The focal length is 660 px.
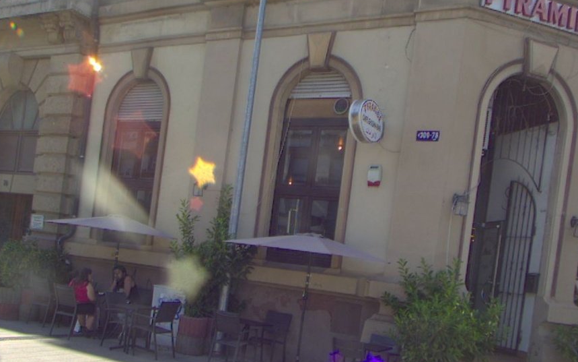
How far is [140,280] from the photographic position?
1287cm

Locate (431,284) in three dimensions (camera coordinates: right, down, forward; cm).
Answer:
(209, 147, 974)

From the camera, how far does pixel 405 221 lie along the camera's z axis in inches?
404

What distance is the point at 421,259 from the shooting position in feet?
32.9

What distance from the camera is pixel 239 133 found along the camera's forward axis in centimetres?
1225

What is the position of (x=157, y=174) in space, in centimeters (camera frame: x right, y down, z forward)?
(-258, -11, 1307)

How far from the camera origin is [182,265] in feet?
37.9

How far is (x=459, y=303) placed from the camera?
30.6ft

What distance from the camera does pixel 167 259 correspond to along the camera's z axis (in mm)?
12421

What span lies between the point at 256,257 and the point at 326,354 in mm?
2092

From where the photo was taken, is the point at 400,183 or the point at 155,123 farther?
the point at 155,123

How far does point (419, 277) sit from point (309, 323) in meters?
2.07

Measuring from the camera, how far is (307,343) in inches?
426

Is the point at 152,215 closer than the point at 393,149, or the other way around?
the point at 393,149

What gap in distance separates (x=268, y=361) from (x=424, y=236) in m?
3.39

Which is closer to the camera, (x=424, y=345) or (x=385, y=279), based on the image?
(x=424, y=345)

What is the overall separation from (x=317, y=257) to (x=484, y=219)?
3368 mm

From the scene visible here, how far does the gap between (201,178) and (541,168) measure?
587 centimetres

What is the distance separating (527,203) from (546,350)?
2.40 metres

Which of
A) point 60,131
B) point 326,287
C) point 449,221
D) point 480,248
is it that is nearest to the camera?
point 449,221

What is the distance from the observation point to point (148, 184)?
527 inches

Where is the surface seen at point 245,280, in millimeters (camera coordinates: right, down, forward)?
(-751, 1645, 11402)

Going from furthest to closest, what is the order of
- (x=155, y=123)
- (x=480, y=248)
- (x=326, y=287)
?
(x=155, y=123) > (x=480, y=248) > (x=326, y=287)
